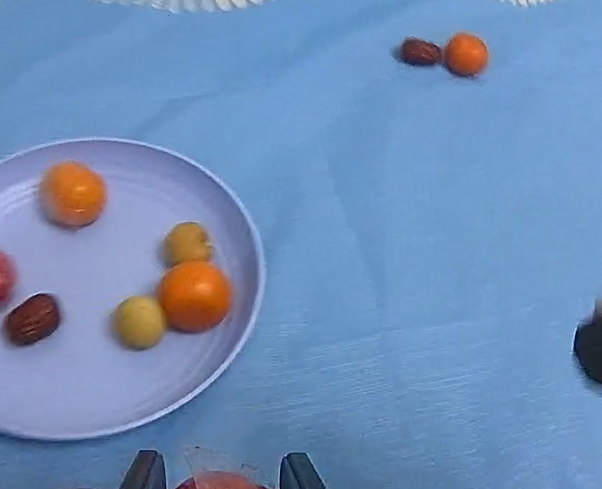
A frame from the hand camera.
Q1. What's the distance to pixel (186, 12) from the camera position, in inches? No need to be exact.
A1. Its depth is about 21 in.

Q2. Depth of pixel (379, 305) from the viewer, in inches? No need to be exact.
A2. Pixel (379, 305) sits about 15 in away.

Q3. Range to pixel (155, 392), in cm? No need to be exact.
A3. Roughly 32 cm from the viewpoint.

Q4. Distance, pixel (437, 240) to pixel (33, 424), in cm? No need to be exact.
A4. About 26 cm, straight-line.

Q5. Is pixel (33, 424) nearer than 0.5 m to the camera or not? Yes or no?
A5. Yes

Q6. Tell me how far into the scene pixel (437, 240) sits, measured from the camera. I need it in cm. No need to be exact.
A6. Somewhere near 41 cm.

